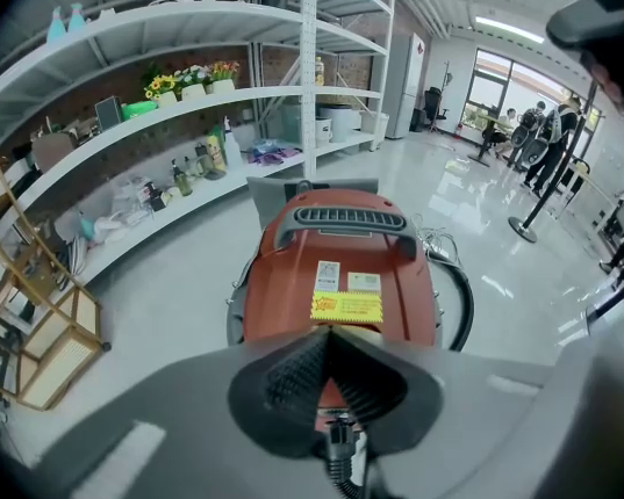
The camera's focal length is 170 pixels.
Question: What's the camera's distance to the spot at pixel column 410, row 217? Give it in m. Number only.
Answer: 0.890

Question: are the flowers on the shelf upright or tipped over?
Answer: they're standing upright in their pots.

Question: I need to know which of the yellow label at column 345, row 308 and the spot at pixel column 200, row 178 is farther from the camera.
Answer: spot at pixel column 200, row 178

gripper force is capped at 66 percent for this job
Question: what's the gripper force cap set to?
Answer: 66 percent

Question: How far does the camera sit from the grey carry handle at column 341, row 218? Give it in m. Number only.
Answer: 0.154

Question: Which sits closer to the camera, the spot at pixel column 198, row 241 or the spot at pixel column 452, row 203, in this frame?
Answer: spot at pixel column 198, row 241

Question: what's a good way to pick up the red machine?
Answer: grab it by the grey handle on top and keep clear of the hose and cables around it.

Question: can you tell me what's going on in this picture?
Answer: a red machine with a grey handle sits on a shiny pale floor, right in front of the gripper. white shelves on the left hold flowers, bottles and other odds and ends. a few people are near the windows in the background.

